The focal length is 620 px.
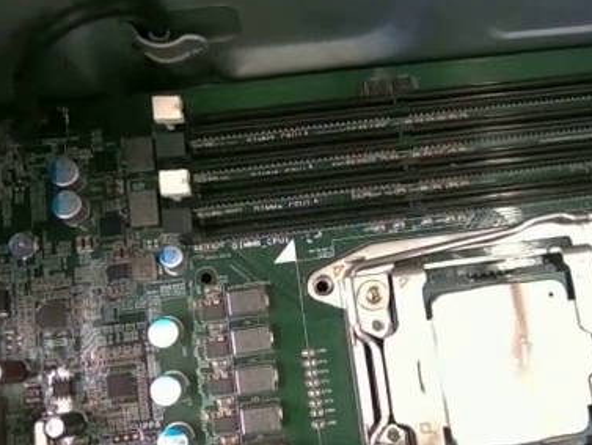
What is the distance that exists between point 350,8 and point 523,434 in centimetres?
12.2

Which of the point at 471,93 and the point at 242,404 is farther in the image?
the point at 471,93

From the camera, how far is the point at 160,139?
6.41 inches

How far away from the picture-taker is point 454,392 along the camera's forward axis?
0.163 m

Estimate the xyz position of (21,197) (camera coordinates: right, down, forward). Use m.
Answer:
(-0.078, -0.007, 0.179)

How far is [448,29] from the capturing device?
0.576ft

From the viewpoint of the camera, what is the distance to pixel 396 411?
16.4 cm

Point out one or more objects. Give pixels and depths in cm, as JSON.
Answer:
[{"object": "cpu cover", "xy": [360, 326], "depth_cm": 16.8}]

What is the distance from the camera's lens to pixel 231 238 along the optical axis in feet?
0.579

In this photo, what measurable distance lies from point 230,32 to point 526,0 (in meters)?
0.080

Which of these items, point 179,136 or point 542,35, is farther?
point 542,35

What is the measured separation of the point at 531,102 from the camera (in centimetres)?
18.4

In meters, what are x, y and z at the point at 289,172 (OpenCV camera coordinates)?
(-0.002, -0.014, 0.180)

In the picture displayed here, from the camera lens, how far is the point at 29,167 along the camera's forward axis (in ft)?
0.593

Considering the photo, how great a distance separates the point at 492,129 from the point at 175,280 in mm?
102

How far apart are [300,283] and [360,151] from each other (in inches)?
1.65

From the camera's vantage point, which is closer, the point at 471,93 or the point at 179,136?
the point at 179,136

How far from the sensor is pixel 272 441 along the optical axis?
0.534 ft
